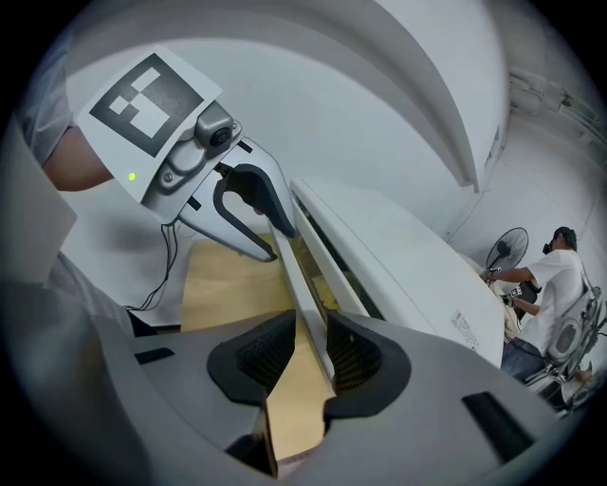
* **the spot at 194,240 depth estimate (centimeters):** 43.0
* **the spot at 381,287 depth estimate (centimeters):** 11.1
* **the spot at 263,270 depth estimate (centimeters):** 41.9
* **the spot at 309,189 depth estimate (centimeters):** 24.0
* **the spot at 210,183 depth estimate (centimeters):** 9.8
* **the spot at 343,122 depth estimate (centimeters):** 37.4
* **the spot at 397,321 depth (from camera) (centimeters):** 9.3
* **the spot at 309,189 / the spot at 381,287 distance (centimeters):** 19.2
